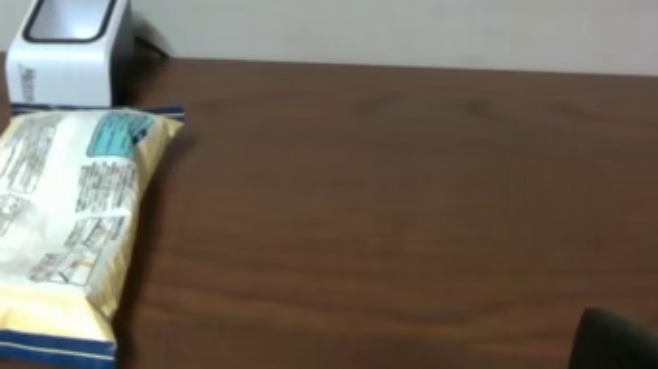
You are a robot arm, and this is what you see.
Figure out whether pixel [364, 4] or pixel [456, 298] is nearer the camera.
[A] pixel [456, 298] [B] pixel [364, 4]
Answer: A
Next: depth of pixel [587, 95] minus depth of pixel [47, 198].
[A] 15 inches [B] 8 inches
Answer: B
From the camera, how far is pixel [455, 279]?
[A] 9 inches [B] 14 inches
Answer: B
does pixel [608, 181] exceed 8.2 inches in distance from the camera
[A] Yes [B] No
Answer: A
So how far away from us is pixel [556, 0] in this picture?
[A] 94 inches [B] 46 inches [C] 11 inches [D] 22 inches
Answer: D
